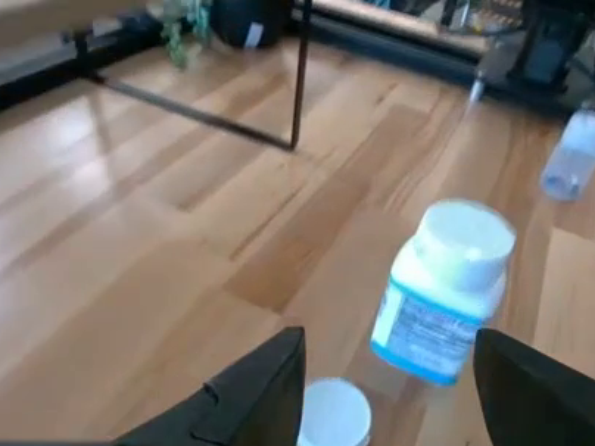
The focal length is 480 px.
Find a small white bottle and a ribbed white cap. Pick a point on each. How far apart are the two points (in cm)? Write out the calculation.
Small white bottle: pixel (445, 289), depth ~ 19.8 cm
Ribbed white cap: pixel (464, 237), depth ~ 19.4 cm
Offset across the image ~ 2.2 cm
Depth offset = 19.8 - 19.4 = 0.4 cm
Straight-line distance = sqrt(offset across the image**2 + depth offset**2) = sqrt(2.2**2 + 0.4**2) = 2.2 cm
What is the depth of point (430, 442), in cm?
21.7
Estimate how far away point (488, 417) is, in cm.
9.7
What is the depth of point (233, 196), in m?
0.321
